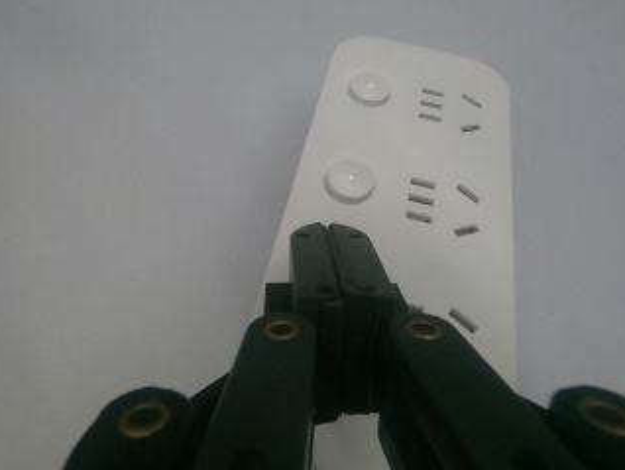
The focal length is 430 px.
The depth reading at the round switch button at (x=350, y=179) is 13.0 cm.
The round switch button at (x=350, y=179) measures 1.5 cm across.
